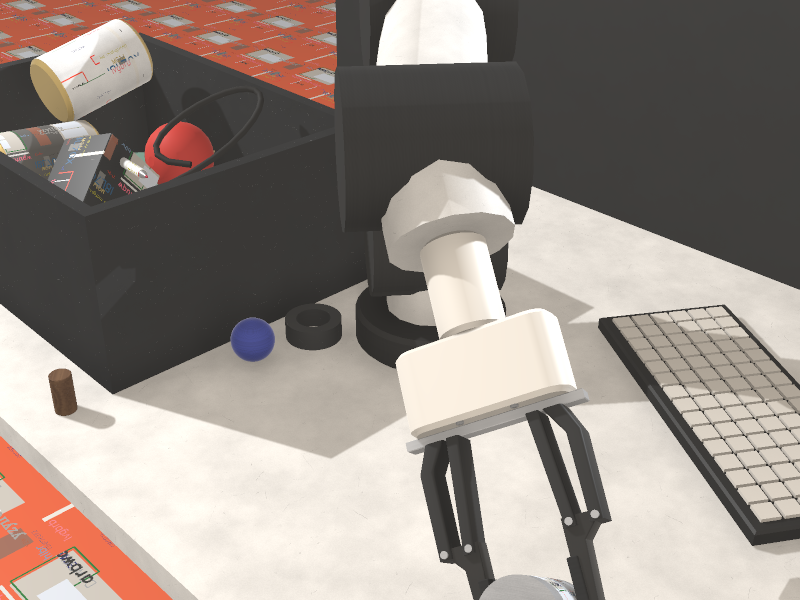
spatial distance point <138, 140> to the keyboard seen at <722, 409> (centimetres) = 77.5
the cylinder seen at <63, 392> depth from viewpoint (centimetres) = 87.8
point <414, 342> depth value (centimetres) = 93.1
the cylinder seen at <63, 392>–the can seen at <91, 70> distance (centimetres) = 39.4
